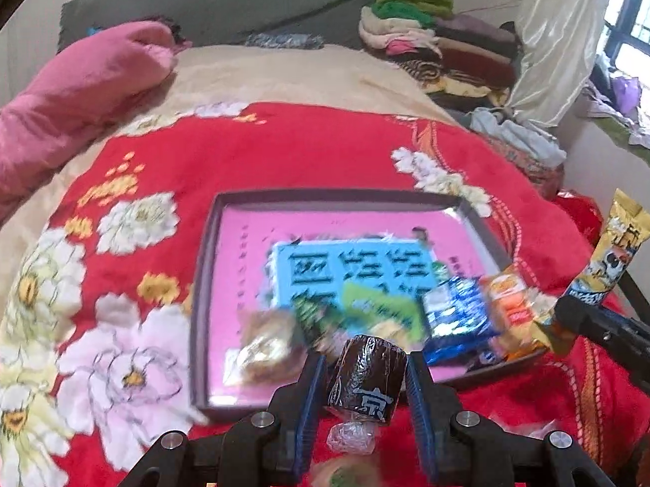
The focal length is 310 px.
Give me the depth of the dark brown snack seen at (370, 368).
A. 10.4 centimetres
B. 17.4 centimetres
A. 10.4 centimetres
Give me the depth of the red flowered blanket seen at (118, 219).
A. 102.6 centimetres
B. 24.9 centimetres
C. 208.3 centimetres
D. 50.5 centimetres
B. 24.9 centimetres
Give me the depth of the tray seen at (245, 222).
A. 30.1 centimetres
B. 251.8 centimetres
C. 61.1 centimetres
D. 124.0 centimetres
A. 30.1 centimetres
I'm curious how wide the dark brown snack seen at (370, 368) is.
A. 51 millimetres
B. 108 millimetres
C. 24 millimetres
C. 24 millimetres
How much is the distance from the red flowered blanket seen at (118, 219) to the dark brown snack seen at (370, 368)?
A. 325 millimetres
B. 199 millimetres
A. 325 millimetres
